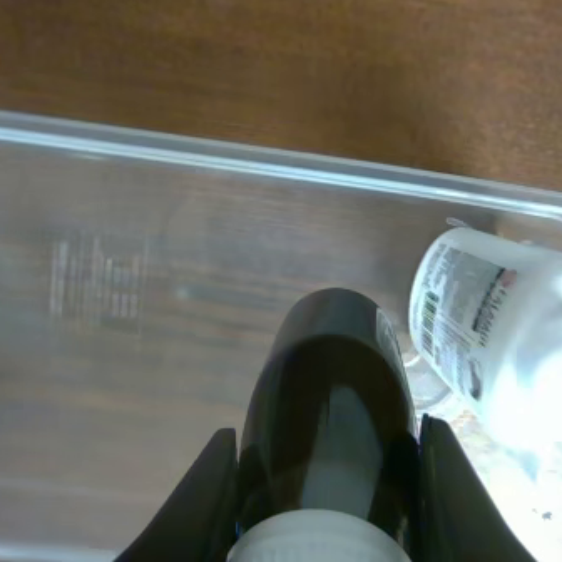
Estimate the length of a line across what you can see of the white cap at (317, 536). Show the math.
Actual size ≈ 1.9 cm
Opposite edges: (243, 536), (388, 536)
Size in the image = 388 - 243 = 145 px
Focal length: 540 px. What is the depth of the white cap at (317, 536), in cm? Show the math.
Distance from the camera = focal length × actual size / size in the image = 540 × 1.9 / 145 = 7.1 cm
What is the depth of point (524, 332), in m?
0.16
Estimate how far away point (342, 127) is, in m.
0.25
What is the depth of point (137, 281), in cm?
25.4
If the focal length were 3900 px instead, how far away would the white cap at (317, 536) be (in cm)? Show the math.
Distance from the camera = focal length × actual size / size in the image = 3900 × 1.9 / 145 = 51.1 cm
